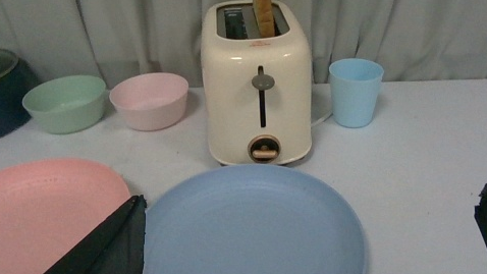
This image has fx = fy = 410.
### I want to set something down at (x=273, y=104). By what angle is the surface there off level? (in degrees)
88 degrees.

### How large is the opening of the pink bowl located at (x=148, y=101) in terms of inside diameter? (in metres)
0.114 m.

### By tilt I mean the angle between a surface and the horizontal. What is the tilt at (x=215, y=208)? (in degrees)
5 degrees.

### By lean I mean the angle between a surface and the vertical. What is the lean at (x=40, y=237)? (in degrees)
89 degrees.

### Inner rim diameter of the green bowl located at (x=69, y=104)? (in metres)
0.112 m.

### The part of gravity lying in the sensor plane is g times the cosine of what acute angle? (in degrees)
33 degrees.

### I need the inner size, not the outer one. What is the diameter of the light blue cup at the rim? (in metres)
0.073 m.

